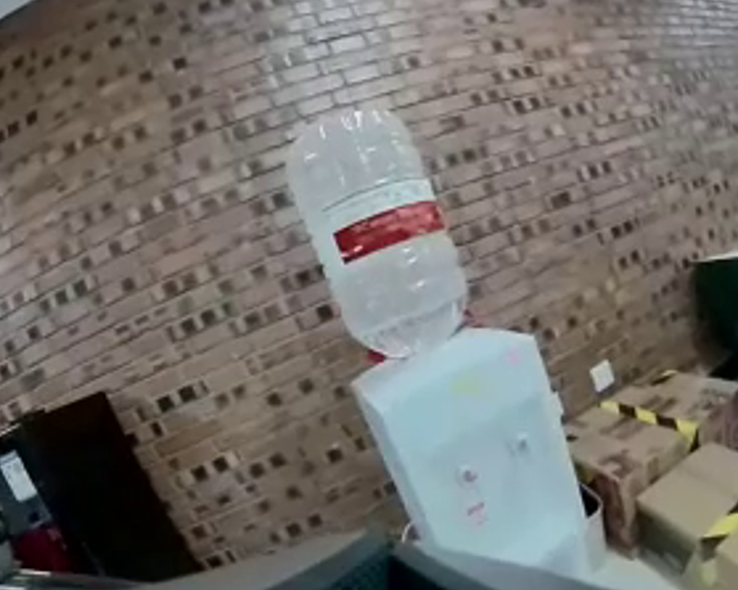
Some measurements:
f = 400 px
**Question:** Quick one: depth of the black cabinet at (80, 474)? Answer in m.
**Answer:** Around 0.767 metres.

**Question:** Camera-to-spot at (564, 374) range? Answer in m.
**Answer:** Around 1.270 metres.

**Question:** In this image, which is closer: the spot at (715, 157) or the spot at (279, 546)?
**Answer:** The spot at (279, 546).

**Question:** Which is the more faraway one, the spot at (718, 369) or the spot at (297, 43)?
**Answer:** The spot at (718, 369).

